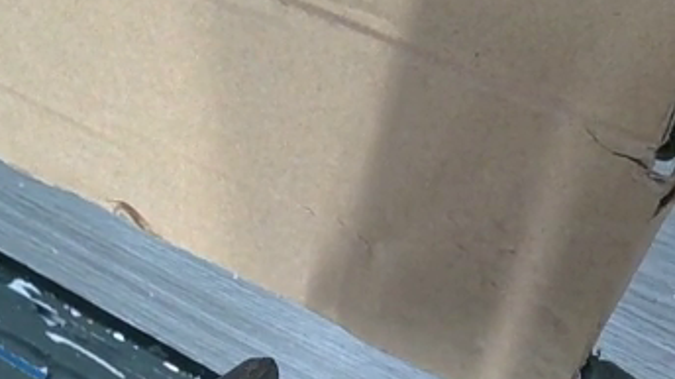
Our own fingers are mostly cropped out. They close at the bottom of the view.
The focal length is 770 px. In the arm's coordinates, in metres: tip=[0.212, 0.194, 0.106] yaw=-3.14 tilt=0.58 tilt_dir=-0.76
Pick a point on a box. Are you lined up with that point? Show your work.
Box: at (397, 55)
Spot straight below the gripper: (421, 368)
Gap right in the picture: about -0.003 m
Gap up in the picture: about 0.060 m
Picture right, in the arm's axes = (cos(yaw), sin(yaw)) = (cos(-3.14), sin(-3.14)) = (-1.000, -0.002)
Picture up, in the arm's axes = (-sin(yaw), cos(yaw)) = (0.002, -1.000)
Move = gap right * picture right + gap up * picture up = -0.003 * (-1.000, -0.002) + 0.060 * (0.002, -1.000) = (0.003, -0.060) m
Target = tip + move = (0.212, 0.194) + (0.003, -0.060) = (0.215, 0.134) m
Distance to move = sqrt(0.003^2 + (-0.060)^2) = 0.060 m
Lined up (within 0.02 m)? 0.060 >= 0.02, so no
